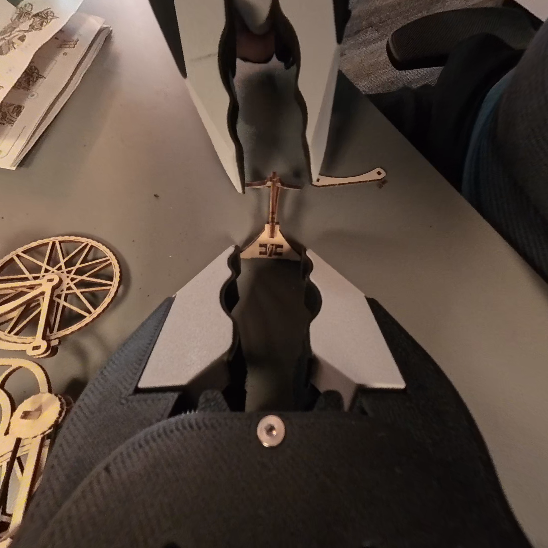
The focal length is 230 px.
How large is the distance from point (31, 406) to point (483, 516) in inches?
6.00

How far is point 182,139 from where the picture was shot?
0.582ft

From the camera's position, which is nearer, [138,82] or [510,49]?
[138,82]

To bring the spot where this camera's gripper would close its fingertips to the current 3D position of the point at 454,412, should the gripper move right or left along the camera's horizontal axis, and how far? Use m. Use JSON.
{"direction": "right", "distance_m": 0.045}

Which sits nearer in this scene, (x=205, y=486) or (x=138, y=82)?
(x=205, y=486)

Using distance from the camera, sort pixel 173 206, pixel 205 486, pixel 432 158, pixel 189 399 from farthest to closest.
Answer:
pixel 432 158
pixel 173 206
pixel 189 399
pixel 205 486

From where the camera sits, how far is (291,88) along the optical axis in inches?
7.76

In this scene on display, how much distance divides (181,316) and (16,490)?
12.7cm

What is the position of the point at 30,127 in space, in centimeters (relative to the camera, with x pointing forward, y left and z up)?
(16.6, 17.6, 10.5)

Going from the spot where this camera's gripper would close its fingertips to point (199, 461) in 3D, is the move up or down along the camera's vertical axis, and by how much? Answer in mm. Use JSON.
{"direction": "down", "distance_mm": 52}

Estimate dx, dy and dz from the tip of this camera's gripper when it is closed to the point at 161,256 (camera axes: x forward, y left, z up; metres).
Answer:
(-0.002, 0.073, -0.004)

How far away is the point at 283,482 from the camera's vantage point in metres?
0.043

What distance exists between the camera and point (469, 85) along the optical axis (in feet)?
0.823

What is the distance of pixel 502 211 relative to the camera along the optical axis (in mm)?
178

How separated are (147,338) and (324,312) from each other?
2.44 inches

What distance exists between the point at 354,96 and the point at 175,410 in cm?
24.9

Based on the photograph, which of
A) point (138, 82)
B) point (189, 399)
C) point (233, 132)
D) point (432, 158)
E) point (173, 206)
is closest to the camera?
point (189, 399)

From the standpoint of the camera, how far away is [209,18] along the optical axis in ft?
0.369

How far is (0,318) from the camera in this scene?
120 millimetres

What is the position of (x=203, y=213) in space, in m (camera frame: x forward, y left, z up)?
(0.160, 0.049, 0.042)

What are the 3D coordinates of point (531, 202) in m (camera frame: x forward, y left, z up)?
(0.158, -0.177, 0.049)

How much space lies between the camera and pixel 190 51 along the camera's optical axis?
118 mm

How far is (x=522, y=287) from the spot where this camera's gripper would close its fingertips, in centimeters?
16.6

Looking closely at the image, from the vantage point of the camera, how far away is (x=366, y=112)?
19.2 centimetres

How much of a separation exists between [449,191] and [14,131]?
31.9cm

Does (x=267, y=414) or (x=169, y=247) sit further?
(x=169, y=247)

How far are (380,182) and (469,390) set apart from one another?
5.73 inches
